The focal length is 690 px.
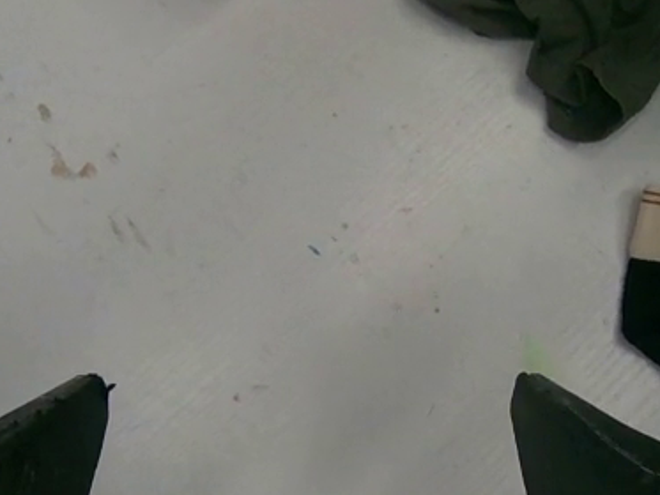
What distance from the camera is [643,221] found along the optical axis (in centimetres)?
32.0

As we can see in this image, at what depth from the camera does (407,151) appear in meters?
0.33

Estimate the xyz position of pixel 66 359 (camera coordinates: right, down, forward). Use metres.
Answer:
(-0.124, 0.053, 0.326)

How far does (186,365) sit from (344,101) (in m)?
0.15

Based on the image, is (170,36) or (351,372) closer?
(351,372)

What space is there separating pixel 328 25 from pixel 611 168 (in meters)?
0.15

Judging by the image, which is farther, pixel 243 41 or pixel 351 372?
pixel 243 41

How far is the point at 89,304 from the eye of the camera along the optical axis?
1.081ft

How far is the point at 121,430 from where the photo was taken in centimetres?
32.0

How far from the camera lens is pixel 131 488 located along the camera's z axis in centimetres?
31.6

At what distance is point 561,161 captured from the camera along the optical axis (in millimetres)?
329

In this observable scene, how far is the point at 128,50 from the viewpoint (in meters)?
0.35

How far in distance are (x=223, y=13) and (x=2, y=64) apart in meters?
0.11

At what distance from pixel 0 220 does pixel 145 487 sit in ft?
0.48

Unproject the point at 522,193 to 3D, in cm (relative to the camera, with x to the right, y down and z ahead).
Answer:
(9.2, -2.6, 32.8)

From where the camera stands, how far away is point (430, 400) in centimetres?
31.5

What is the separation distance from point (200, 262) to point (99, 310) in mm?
53

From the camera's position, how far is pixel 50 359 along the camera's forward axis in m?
0.33

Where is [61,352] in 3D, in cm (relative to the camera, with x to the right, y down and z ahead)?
(-12.7, 5.0, 32.7)

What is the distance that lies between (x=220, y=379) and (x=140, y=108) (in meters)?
0.14

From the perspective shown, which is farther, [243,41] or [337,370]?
[243,41]
